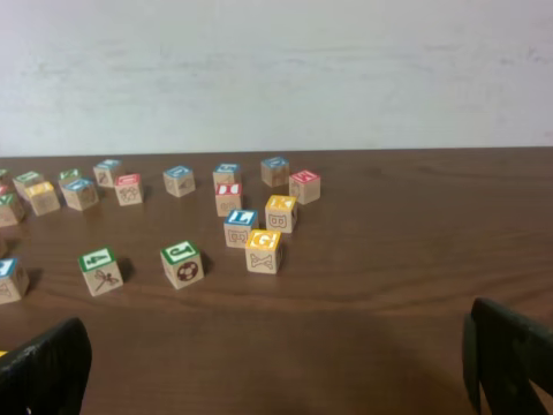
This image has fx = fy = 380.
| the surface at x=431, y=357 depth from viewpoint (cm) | 27.8 |
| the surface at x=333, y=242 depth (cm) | 40.3 |
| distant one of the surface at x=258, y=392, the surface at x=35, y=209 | surface at x=35, y=209 |
